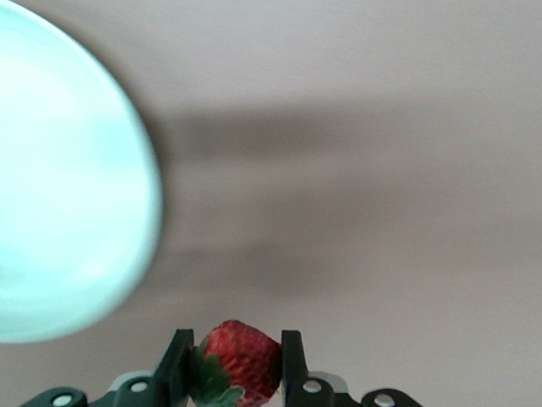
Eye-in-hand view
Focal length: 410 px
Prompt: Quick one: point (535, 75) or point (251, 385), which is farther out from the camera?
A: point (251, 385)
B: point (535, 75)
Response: B

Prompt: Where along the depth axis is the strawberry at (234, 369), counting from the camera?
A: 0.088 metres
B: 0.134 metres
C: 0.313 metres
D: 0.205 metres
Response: B

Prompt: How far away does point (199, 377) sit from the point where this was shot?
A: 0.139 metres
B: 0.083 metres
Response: A

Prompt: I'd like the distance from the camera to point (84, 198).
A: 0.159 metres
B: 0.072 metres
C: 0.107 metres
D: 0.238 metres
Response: D

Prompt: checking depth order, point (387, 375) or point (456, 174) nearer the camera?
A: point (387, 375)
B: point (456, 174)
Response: B

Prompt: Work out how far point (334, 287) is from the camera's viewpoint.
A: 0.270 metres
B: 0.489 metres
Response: A

